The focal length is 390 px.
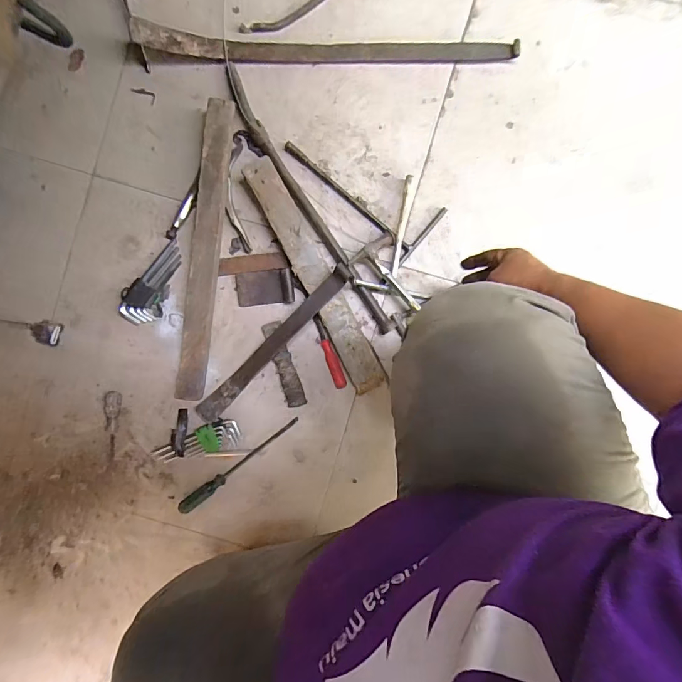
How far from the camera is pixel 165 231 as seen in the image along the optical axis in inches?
29.09

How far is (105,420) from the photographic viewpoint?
0.726 meters

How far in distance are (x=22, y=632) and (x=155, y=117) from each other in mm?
1010

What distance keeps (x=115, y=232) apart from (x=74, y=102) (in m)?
0.254

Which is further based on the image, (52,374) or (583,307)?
(52,374)

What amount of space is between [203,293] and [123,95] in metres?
0.412

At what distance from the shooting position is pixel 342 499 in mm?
737

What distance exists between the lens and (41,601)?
73.8 cm

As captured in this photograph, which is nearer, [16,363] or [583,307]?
[583,307]

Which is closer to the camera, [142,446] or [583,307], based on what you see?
[583,307]

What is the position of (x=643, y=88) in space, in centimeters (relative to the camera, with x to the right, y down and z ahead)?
(55.5, -46.4, 71.0)

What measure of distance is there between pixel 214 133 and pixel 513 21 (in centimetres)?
58.3

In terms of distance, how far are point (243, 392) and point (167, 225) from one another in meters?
0.351

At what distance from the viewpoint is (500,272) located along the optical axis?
512 millimetres

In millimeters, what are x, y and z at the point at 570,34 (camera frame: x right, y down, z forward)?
(417, -558, 704)

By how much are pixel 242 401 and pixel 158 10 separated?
2.443 ft

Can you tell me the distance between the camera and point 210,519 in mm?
743

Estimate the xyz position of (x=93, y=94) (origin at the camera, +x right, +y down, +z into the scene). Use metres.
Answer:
(-0.468, -0.467, 0.732)

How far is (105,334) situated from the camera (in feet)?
2.427

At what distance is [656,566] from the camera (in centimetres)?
15.7

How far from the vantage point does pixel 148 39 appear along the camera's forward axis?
0.694 meters
